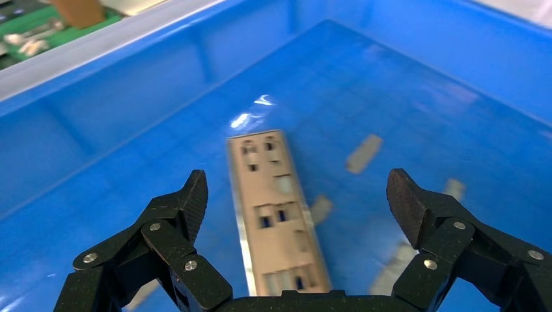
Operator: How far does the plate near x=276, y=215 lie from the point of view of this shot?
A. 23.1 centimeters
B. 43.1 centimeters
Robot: A.
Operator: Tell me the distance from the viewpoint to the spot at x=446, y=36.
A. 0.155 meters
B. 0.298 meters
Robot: B.
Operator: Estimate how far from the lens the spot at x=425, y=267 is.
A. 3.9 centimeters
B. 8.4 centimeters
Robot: B.
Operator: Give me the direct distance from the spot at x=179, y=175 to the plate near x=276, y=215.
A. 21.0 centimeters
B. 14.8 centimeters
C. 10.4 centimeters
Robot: C.
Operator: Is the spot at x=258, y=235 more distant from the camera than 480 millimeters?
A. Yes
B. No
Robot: B.
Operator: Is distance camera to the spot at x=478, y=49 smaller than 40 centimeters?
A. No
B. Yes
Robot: B.
